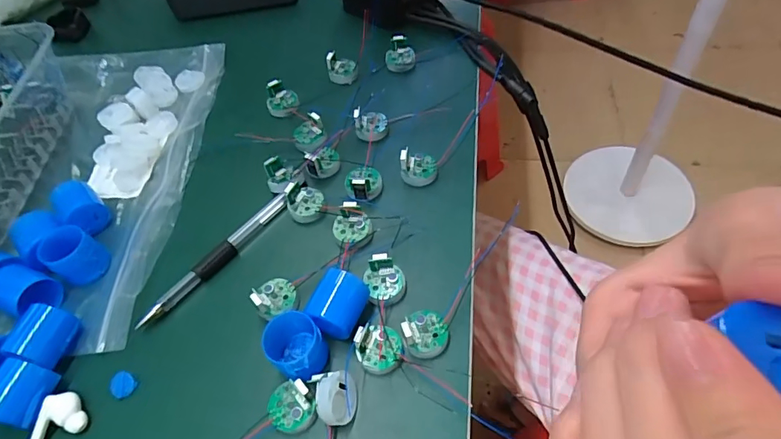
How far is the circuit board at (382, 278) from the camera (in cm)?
28.4
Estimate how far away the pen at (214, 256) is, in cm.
31.2
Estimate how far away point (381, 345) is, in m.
0.260
